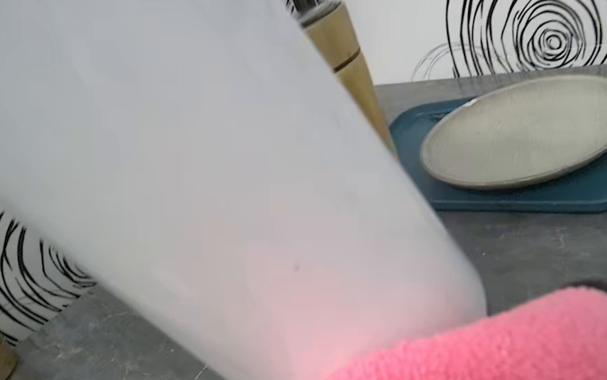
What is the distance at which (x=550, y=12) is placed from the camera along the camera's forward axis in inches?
24.19

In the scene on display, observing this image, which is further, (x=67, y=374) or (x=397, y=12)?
(x=397, y=12)

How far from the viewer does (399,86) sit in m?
0.82

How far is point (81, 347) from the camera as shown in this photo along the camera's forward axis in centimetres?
54.1

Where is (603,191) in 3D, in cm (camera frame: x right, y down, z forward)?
(24.4, 0.2, 36.4)

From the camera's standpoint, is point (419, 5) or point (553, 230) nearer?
point (553, 230)

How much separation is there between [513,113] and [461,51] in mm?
260

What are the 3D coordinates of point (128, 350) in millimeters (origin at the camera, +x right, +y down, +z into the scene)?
(-186, 160, 494)

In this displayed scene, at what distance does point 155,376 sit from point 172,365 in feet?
0.06

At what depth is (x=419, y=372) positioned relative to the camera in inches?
2.75

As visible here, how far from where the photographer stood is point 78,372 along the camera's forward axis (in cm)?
50.0

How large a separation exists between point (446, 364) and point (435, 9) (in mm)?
759

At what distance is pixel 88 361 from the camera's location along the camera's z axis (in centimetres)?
50.9

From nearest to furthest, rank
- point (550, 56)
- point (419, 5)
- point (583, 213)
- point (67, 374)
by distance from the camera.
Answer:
point (583, 213) → point (67, 374) → point (550, 56) → point (419, 5)

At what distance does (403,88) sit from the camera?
79.9 cm

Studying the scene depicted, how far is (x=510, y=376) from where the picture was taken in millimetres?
66

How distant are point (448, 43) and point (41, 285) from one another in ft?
2.36
